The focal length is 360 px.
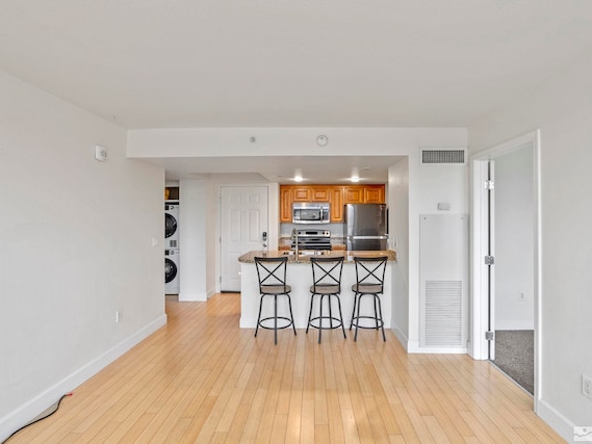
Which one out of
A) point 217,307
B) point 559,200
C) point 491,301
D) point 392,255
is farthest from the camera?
point 217,307

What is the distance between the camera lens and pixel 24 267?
2603mm

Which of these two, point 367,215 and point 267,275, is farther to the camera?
point 367,215

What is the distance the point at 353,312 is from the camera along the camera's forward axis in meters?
4.56

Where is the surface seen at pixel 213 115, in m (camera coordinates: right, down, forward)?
(-0.77, -0.99, 3.41)

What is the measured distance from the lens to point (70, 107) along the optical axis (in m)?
3.08

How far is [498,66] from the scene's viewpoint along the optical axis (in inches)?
89.3

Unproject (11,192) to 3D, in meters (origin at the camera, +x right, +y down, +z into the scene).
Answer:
(-1.92, -0.20, 2.50)

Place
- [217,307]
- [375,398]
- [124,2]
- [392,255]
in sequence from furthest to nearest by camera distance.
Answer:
[217,307], [392,255], [375,398], [124,2]

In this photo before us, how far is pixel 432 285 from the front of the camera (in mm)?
3801

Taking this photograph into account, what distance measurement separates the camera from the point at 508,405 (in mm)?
2696

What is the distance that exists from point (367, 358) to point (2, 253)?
3.14 metres

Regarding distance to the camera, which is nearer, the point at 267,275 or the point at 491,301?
the point at 491,301

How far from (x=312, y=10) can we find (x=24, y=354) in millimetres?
2897

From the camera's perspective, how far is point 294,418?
8.34 ft

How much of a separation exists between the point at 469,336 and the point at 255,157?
293cm

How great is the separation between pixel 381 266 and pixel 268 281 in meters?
1.45

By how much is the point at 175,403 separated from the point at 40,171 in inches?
79.6

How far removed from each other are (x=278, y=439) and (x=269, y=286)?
2.12 m

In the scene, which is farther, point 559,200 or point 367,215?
point 367,215

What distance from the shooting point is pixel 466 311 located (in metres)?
3.75

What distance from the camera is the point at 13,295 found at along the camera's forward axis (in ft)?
8.21

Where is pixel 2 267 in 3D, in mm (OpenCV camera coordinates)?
(-1928, 301, 2430)
